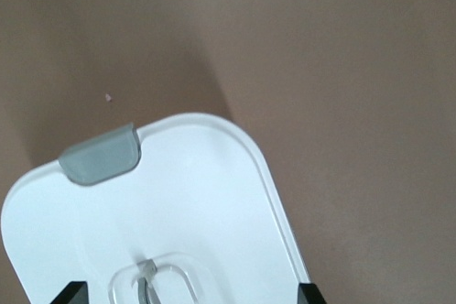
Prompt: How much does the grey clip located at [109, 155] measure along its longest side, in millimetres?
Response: approximately 64 millimeters

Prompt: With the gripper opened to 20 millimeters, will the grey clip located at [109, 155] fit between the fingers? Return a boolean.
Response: false

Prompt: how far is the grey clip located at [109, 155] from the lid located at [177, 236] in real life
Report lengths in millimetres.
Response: approximately 85 millimeters

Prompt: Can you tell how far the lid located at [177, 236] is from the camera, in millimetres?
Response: approximately 291 millimeters

